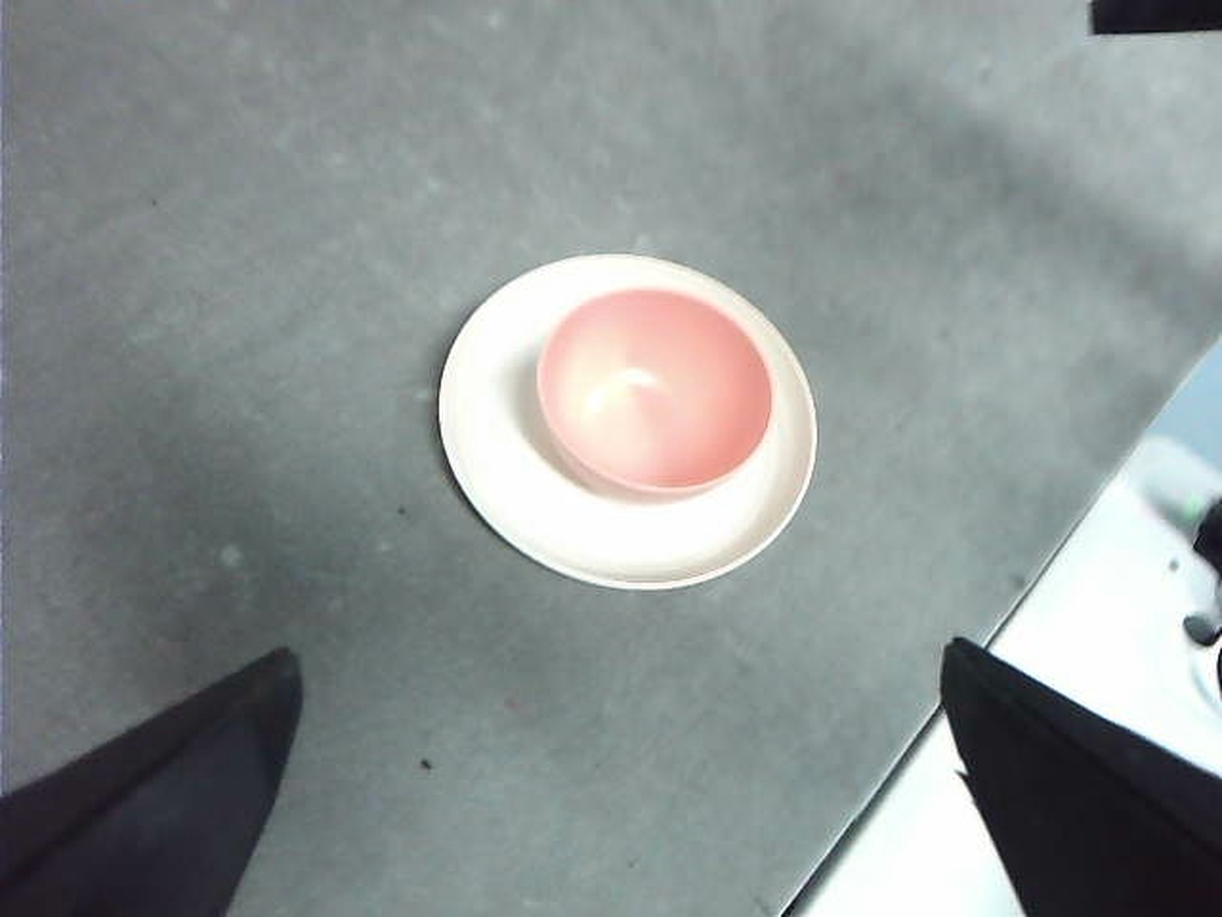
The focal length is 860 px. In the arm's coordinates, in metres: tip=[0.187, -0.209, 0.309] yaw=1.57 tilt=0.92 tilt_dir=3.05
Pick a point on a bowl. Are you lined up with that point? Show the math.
Bowl: at (655, 386)
Where the gripper would land, going straight down: (548, 887)
Offset right in the picture ~ 0.050 m
Offset up in the picture ~ 0.255 m
Picture right, in the arm's axes = (cos(yaw), sin(yaw)) = (cos(1.57), sin(1.57)) = (0.001, 1.000)
Picture up, in the arm's axes = (-sin(yaw), cos(yaw)) = (-1.000, 0.001)
Move = offset right * picture right + offset up * picture up = 0.050 * (0.001, 1.000) + 0.255 * (-1.000, 0.001) = (-0.255, 0.050) m
Target = tip + move = (0.187, -0.209) + (-0.255, 0.050) = (-0.068, -0.159) m
Length of the move = sqrt((-0.255)**2 + 0.050**2) = 0.260 m
Lined up (within 0.02 m)? 0.260 >= 0.02, so no
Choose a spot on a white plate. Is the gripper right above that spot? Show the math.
White plate: at (604, 539)
Where the gripper would land, going straight down: (548, 887)
Offset right in the picture ~ 0.021 m
Offset up in the picture ~ 0.156 m
Picture right, in the arm's axes = (cos(yaw), sin(yaw)) = (cos(1.57), sin(1.57)) = (0.001, 1.000)
Picture up, in the arm's axes = (-sin(yaw), cos(yaw)) = (-1.000, 0.001)
Move = offset right * picture right + offset up * picture up = 0.021 * (0.001, 1.000) + 0.156 * (-1.000, 0.001) = (-0.156, 0.021) m
Target = tip + move = (0.187, -0.209) + (-0.156, 0.021) = (0.031, -0.188) m
Length of the move = sqrt((-0.156)**2 + 0.021**2) = 0.157 m
Lined up (within 0.02 m)? 0.157 >= 0.02, so no
